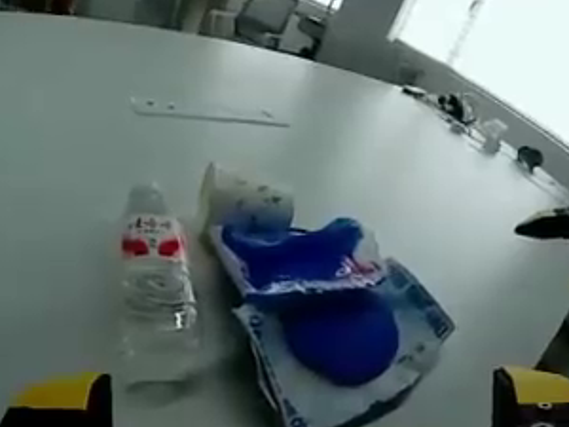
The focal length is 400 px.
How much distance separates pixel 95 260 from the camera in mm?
301

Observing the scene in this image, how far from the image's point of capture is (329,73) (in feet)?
4.374

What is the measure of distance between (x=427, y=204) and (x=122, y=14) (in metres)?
1.489

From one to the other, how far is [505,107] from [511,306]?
2206 mm

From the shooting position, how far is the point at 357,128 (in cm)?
88.8

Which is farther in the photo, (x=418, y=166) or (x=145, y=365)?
(x=418, y=166)

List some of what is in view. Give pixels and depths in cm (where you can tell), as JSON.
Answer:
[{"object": "clear water bottle", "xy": [154, 283]}, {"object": "flat pale strip", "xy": [209, 112], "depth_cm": 64.1}, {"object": "blue-and-white plastic bag", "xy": [338, 342], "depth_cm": 29.6}]

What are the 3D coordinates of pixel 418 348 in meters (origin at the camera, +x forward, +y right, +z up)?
(0.329, 0.118, -0.121)

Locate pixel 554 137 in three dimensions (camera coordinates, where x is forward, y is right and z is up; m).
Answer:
(1.990, 1.631, 0.450)

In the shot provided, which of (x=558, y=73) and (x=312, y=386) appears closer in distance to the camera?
(x=312, y=386)

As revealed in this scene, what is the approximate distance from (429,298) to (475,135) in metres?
1.417

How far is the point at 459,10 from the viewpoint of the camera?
239.6 cm

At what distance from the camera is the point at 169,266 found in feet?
0.844

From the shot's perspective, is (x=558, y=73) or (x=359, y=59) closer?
(x=558, y=73)

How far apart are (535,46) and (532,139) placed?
0.619 metres

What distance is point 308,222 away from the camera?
472 millimetres

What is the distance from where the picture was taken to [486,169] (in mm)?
1092

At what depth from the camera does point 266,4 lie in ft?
9.843
